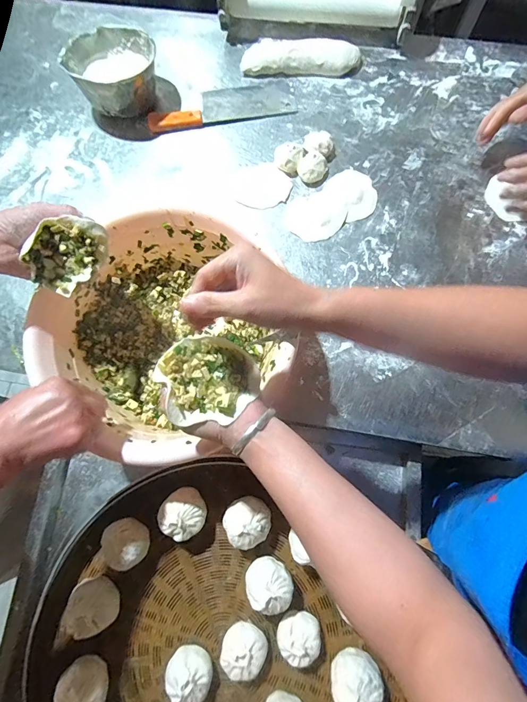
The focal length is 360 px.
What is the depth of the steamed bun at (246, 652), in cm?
47.7
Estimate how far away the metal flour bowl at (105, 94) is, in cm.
66.7
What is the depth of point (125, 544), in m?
0.474
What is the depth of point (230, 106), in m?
0.672
